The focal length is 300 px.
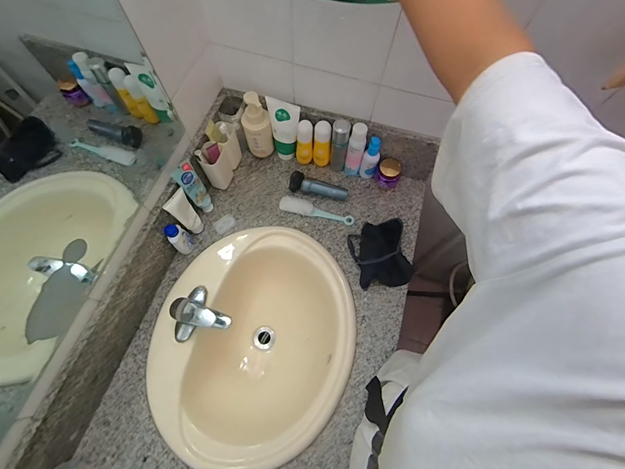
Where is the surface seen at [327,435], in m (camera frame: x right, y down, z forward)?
(0.032, 0.418, 0.616)

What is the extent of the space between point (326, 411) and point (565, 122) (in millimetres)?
640

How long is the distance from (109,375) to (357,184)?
2.457 ft

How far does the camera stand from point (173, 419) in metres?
0.613

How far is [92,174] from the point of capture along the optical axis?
0.833 m

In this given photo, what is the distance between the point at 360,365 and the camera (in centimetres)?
66.2

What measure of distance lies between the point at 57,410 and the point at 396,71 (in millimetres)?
898

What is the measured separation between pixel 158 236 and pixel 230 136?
0.997ft

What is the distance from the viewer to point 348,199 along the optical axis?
2.720ft

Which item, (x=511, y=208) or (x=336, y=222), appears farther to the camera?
(x=336, y=222)

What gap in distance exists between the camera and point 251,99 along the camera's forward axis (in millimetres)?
711

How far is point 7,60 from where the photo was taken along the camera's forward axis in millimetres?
963

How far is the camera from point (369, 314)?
0.707 meters

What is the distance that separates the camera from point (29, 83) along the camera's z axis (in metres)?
1.031

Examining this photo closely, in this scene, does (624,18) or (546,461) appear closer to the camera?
(546,461)

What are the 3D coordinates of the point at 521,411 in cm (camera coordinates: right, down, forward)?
(13.8, 11.7, 19.6)

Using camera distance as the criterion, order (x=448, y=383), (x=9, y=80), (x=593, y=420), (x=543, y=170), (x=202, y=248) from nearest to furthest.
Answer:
(x=593, y=420) → (x=543, y=170) → (x=448, y=383) → (x=202, y=248) → (x=9, y=80)

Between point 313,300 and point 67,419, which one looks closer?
point 67,419

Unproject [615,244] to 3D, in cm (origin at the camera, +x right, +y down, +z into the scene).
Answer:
(17.7, 0.6, 17.3)

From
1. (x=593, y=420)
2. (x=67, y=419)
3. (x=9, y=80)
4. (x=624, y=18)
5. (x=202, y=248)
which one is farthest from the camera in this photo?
(x=9, y=80)

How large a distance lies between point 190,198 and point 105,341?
0.351 meters

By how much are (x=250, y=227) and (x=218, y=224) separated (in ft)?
0.274

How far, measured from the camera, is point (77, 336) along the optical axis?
53.5 centimetres
